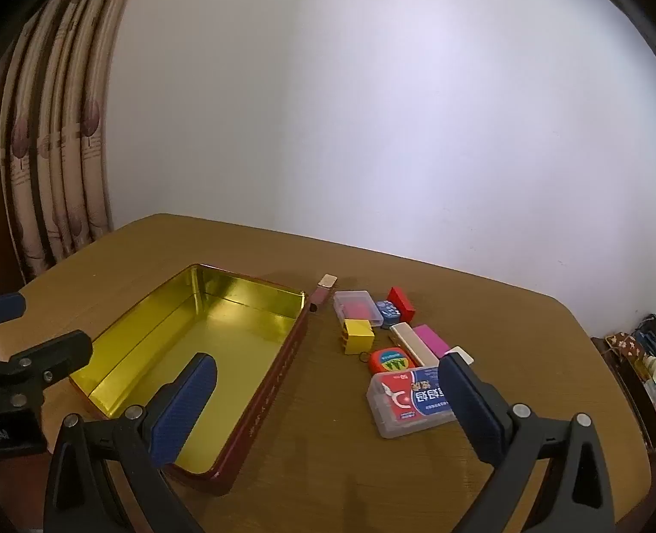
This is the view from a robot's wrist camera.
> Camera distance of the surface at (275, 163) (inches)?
21.8 inches
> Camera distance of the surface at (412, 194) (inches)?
20.5 inches
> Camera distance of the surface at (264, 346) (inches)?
10.7 inches
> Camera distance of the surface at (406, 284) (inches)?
17.4 inches
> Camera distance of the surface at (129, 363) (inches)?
8.1 inches
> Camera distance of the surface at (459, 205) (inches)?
20.0 inches
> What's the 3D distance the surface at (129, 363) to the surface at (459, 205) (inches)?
24.4 inches
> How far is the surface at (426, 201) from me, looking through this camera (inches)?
20.5 inches
